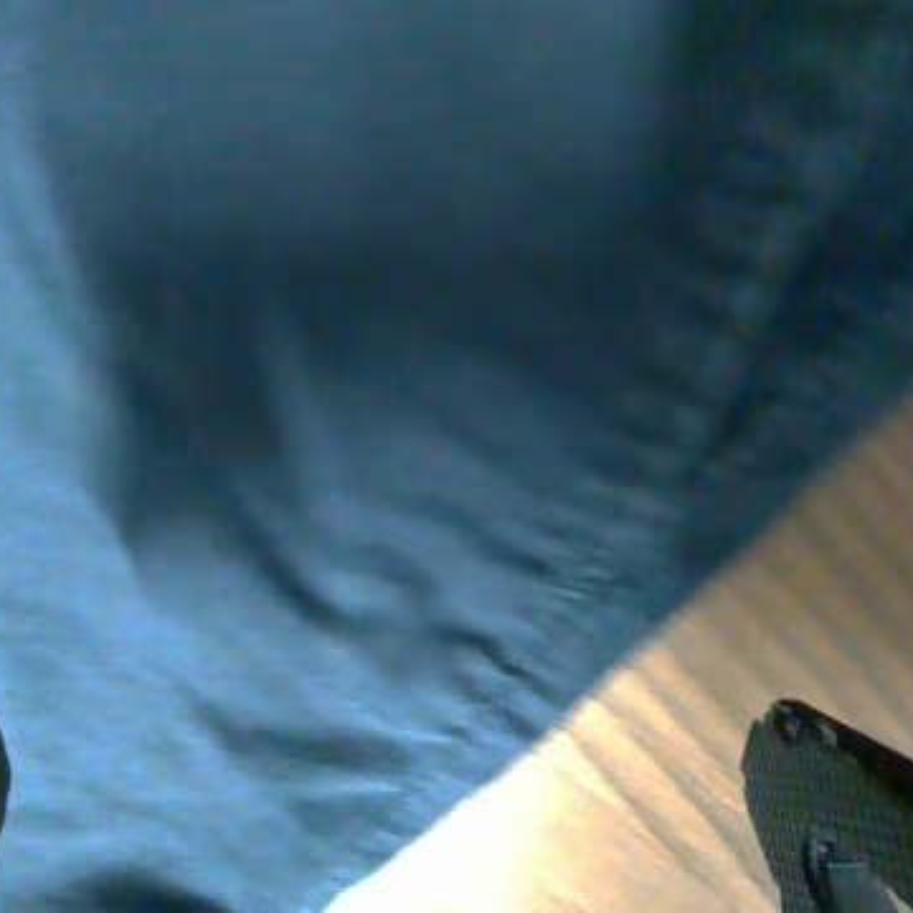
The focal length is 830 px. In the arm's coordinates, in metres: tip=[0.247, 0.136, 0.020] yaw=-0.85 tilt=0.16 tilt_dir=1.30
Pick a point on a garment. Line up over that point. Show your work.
Garment: pixel (209, 366)
Spot straight below the gripper: (389, 617)
Gap right in the picture: about -0.026 m
Gap up in the picture: about 0.037 m
Picture right, in the arm's axes = (cos(yaw), sin(yaw)) = (cos(-0.85), sin(-0.85)) = (0.660, -0.751)
Picture up, in the arm's axes = (-sin(yaw), cos(yaw)) = (0.751, 0.660)
Move = gap right * picture right + gap up * picture up = -0.026 * (0.660, -0.751) + 0.037 * (0.751, 0.660) = (0.011, 0.044) m
Goal = tip + move = (0.247, 0.136) + (0.011, 0.044) = (0.258, 0.180) m
Length of the move = sqrt(0.011^2 + 0.044^2) = 0.045 m
Lined up to begin with (within 0.02 m)? 0.045 >= 0.02, so no
